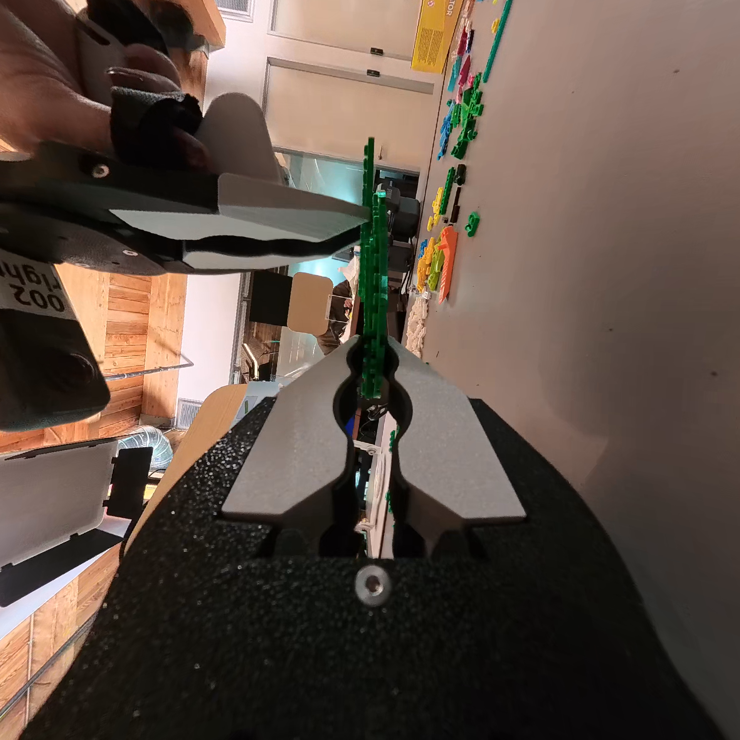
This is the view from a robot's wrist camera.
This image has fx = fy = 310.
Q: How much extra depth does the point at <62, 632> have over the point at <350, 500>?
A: From the viewpoint, the point at <62, 632> is farther than the point at <350, 500> by approximately 289.0 cm.
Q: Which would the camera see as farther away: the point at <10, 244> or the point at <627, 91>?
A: In terms of distance to the camera, between the point at <10, 244> and the point at <627, 91> the larger belongs to the point at <10, 244>.
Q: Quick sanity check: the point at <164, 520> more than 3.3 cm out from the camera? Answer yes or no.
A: Yes.
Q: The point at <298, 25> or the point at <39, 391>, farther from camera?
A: In this photo, of the point at <298, 25> and the point at <39, 391>, the more distant one is the point at <298, 25>.
